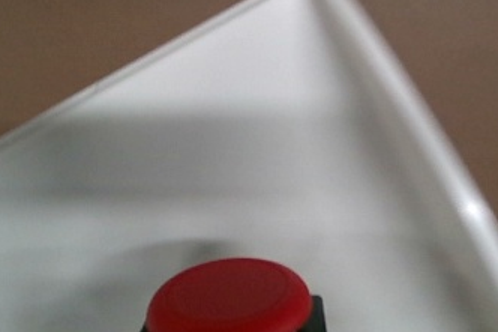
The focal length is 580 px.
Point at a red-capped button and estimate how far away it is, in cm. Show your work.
Pixel: (225, 316)
Endpoints: (147, 315), (308, 315)
Size in pixels = 308 - 147 = 161 px
Real size ≈ 3.6 cm
Depth = focal length × real size / size in pixels = 580 × 3.6 / 161 = 13.0 cm
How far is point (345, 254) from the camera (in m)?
0.202
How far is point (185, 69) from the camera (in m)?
0.187
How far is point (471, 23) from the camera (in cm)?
33.5
